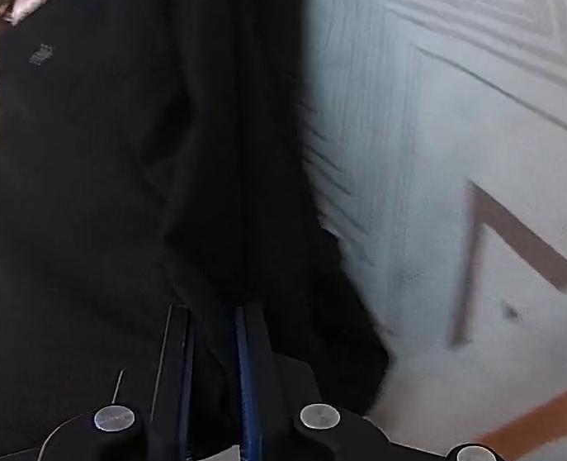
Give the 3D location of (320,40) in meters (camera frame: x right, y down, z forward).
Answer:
(0.017, -0.077, 0.197)

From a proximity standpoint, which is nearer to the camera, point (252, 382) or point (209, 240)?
point (252, 382)

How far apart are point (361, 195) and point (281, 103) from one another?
0.049 metres

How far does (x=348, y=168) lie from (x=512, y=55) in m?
0.067

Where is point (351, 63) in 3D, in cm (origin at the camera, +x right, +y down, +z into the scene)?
(2.7, -6.2, 18.3)

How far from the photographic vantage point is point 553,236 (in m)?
0.118

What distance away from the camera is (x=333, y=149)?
0.177 metres

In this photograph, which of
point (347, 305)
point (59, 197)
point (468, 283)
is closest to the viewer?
point (468, 283)

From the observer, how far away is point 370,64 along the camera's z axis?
0.175 m

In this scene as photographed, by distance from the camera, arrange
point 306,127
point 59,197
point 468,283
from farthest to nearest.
1. point 59,197
2. point 306,127
3. point 468,283

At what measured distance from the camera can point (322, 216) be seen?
0.174m

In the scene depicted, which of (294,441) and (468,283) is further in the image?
(468,283)

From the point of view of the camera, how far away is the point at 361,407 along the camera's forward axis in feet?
0.469

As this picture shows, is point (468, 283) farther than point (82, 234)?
No

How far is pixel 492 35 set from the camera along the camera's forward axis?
0.457 ft

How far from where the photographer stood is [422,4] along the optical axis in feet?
0.536

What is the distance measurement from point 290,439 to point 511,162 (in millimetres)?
95

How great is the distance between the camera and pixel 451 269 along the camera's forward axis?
13.8cm

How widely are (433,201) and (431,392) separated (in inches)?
2.17

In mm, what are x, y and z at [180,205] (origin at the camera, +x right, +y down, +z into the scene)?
(-29, -7, 143)

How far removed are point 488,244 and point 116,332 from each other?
14.7 cm

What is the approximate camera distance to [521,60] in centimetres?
13.1
